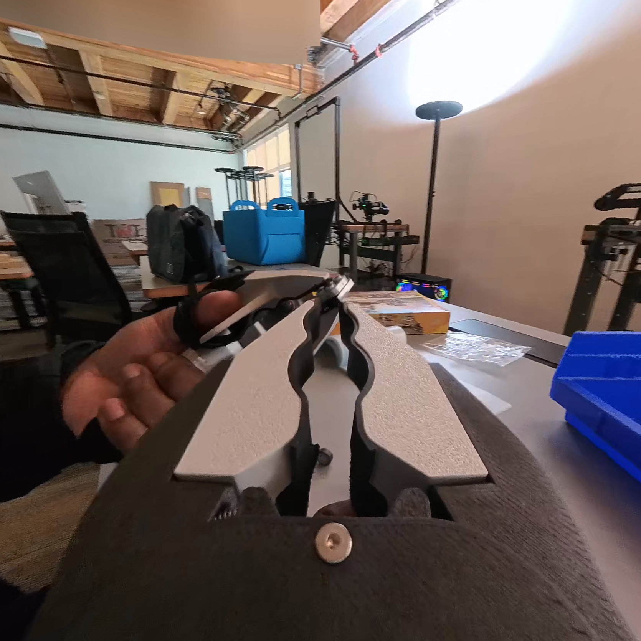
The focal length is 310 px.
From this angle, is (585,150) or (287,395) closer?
(287,395)

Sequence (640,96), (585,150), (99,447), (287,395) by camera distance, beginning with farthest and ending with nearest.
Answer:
(585,150), (640,96), (99,447), (287,395)

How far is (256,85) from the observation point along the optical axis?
14.715 ft

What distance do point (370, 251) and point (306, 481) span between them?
330.3cm

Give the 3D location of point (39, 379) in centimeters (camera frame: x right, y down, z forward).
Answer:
(-19.6, 4.2, 22.5)

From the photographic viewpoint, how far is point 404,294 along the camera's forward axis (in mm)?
724

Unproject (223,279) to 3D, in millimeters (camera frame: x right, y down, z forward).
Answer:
(-65, -27, 214)

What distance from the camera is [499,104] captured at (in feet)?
8.436

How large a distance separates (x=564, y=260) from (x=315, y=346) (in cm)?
291.2

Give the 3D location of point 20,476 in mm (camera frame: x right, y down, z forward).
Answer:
(-208, 110, 222)

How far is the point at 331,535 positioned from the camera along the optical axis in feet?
0.168

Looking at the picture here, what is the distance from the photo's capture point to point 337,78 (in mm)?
4019

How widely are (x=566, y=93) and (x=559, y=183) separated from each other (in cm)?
58.6

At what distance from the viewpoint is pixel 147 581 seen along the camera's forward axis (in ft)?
0.149

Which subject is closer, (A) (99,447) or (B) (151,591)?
(B) (151,591)

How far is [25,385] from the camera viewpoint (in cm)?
22.3

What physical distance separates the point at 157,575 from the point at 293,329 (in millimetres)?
75

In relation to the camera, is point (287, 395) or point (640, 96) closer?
point (287, 395)

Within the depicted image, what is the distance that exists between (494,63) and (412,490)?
357.5 cm

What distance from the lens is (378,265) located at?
11.035ft

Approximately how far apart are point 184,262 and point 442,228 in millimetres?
2903

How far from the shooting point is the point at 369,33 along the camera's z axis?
12.284ft

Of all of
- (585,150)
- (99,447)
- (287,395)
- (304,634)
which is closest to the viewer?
(304,634)
